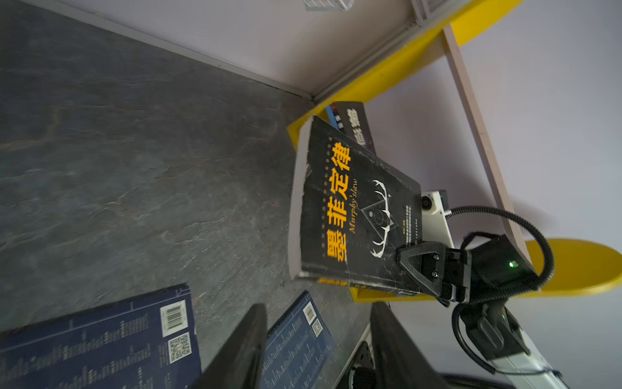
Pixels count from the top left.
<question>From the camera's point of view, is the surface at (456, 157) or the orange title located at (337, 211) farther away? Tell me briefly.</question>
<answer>The surface at (456, 157) is further away.</answer>
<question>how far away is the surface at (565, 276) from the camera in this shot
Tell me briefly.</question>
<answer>426 millimetres, roughly.</answer>
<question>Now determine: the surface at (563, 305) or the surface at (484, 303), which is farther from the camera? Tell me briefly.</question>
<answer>Farther: the surface at (563, 305)</answer>
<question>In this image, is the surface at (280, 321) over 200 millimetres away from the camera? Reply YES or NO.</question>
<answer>YES</answer>
